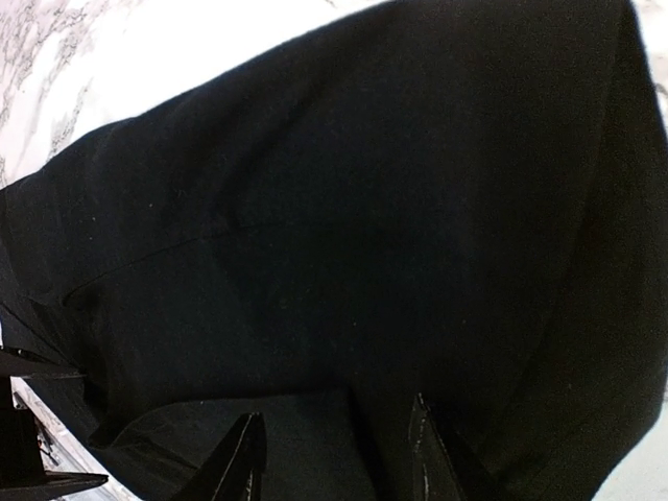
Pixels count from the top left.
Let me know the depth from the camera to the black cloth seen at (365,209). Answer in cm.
9.7 centimeters

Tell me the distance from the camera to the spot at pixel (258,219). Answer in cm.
11.4 centimeters

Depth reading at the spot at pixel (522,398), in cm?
8.8 centimeters

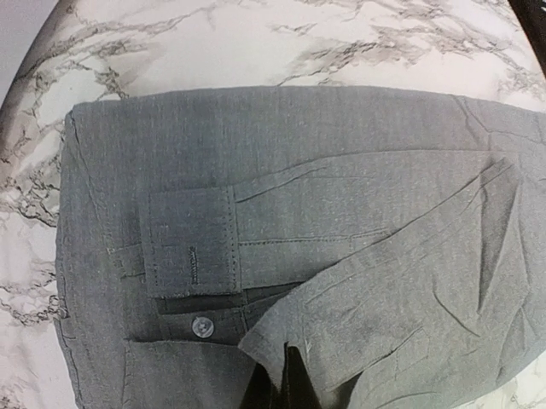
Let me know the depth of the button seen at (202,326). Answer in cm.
14.5 centimeters

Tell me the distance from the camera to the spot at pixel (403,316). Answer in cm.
16.3 centimeters

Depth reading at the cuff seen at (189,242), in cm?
14.9 centimeters

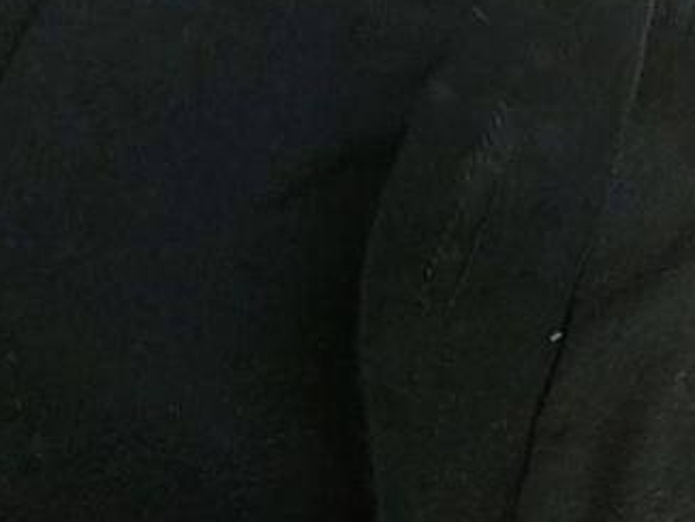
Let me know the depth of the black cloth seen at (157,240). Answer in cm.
13.5 centimeters

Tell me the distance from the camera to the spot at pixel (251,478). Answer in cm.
12.3 centimeters

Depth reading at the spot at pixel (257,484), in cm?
12.3 centimeters

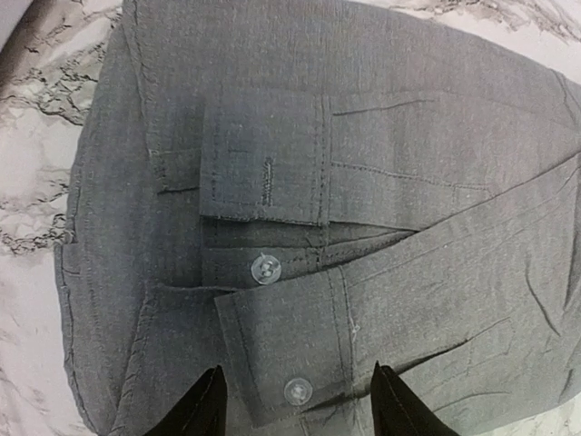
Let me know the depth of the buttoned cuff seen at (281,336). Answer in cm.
11.8 centimeters

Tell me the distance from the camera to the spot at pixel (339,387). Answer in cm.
12.5 centimeters

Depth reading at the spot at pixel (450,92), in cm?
13.8 centimeters

